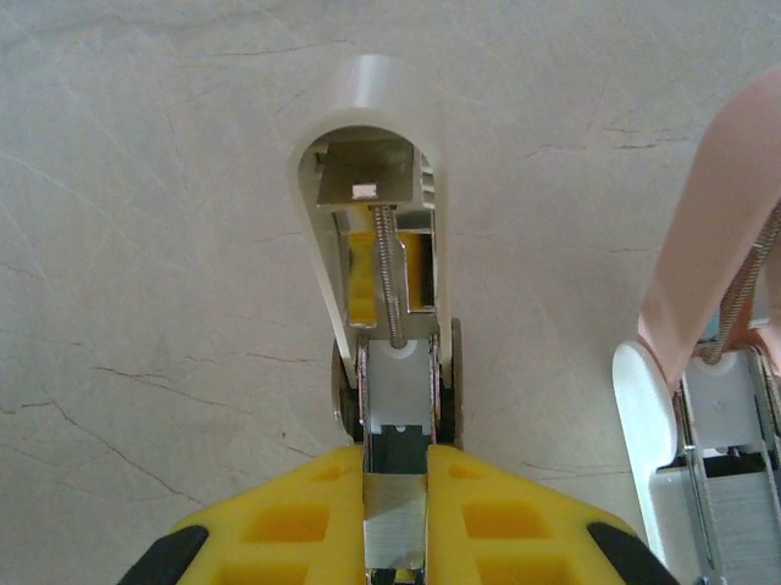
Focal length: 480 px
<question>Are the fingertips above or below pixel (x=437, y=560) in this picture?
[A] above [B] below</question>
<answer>A</answer>
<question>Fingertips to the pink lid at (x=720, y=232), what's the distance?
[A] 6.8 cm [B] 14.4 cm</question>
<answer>A</answer>
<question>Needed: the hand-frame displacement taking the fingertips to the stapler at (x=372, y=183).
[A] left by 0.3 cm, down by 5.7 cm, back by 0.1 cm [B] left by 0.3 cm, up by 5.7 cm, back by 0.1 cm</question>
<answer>B</answer>
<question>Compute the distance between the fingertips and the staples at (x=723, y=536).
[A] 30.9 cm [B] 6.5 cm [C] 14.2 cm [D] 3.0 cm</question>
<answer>B</answer>
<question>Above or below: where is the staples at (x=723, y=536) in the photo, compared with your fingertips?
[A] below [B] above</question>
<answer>A</answer>
